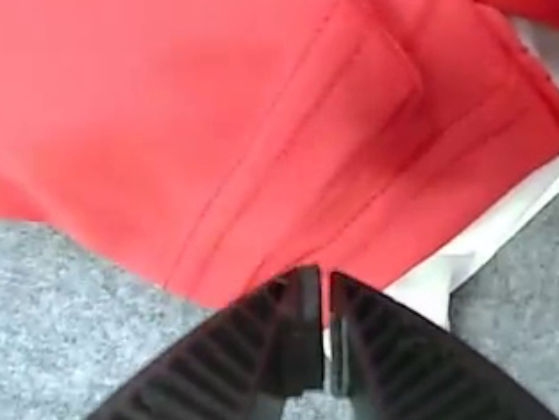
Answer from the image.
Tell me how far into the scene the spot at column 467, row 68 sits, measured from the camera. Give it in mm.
It's 122 millimetres away.
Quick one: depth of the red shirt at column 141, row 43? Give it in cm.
That's 13.4 centimetres.
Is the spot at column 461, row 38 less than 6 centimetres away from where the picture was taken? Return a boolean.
False
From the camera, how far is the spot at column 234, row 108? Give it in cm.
About 13.8 centimetres.
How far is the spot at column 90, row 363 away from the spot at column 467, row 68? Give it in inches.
I'd say 5.9 inches.
